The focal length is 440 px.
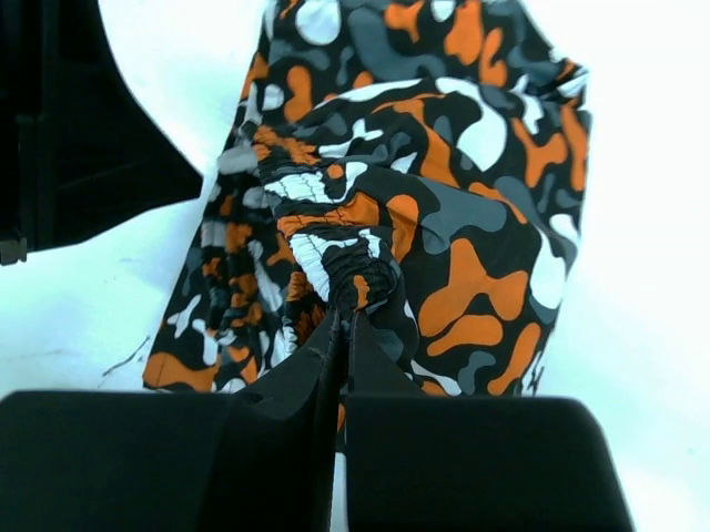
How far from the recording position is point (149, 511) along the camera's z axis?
0.029 metres

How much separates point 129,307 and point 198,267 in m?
0.056

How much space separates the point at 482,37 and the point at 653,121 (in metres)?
0.161

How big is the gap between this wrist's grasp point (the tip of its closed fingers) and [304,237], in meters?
0.035

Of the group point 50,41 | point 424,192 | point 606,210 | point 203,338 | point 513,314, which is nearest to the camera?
point 50,41

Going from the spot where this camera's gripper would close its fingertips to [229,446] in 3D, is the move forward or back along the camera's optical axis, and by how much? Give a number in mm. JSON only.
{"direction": "back", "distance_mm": 114}

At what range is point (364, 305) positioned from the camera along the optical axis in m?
0.146

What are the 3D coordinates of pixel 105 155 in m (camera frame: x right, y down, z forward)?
(-0.093, -0.039, 0.155)

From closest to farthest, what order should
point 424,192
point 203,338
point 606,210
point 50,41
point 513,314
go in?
point 50,41
point 424,192
point 513,314
point 203,338
point 606,210

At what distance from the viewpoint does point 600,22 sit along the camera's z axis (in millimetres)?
342

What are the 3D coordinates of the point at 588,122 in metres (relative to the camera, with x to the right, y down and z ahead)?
(0.161, -0.101, 0.311)

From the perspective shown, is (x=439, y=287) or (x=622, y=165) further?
(x=622, y=165)

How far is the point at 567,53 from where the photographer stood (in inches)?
13.30

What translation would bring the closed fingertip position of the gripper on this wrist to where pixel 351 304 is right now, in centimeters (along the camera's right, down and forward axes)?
(0.1, -0.5, -0.5)

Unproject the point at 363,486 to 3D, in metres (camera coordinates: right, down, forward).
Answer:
(0.000, 0.015, 0.030)

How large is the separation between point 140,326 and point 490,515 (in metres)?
0.317

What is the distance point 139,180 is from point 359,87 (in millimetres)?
188

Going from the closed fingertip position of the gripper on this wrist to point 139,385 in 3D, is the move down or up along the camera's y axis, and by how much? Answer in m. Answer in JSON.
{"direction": "down", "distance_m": 0.064}

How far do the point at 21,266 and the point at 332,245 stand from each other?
0.261 meters

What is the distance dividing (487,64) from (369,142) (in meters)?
0.136

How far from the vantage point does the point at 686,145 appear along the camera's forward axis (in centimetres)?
34.6

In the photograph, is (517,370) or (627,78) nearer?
(517,370)

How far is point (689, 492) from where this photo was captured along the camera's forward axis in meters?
0.335

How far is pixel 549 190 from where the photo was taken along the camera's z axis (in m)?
0.291

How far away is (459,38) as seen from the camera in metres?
0.302

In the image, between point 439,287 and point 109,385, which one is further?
point 109,385

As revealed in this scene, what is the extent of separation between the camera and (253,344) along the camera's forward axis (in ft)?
0.933
